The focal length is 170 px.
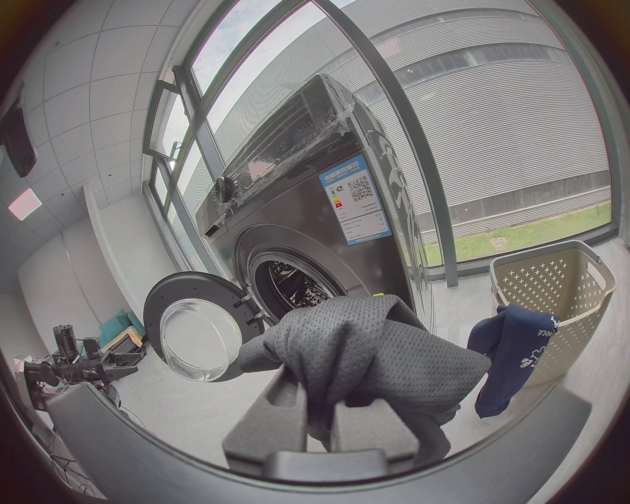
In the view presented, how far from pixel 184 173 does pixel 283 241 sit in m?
2.547

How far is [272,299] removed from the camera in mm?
558

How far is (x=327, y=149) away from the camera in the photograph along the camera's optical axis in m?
0.200

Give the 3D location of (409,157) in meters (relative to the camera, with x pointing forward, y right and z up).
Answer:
(0.711, 0.465, 0.467)

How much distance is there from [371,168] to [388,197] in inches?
1.70

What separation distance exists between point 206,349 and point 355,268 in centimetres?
58.9

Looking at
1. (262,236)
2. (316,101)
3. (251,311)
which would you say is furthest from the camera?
(251,311)

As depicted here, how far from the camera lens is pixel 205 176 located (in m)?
1.623

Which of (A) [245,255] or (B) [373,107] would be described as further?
(B) [373,107]

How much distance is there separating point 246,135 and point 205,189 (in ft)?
3.177

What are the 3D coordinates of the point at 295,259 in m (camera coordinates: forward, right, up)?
(0.343, -0.041, -0.017)

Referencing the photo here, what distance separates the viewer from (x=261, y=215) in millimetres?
325

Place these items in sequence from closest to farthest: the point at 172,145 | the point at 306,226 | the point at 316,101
the point at 316,101 → the point at 306,226 → the point at 172,145

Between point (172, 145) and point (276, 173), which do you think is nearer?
point (276, 173)

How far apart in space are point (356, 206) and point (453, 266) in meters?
0.852

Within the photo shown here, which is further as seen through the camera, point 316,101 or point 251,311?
point 251,311

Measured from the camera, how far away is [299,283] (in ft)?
2.412

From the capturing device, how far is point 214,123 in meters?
1.242

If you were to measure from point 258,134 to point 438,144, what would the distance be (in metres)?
0.880

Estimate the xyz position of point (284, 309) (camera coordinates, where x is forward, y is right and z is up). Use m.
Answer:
(0.573, -0.110, -0.204)

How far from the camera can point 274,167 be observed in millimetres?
245

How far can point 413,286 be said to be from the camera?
24.1 centimetres

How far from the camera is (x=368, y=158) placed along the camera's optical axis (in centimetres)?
18.7
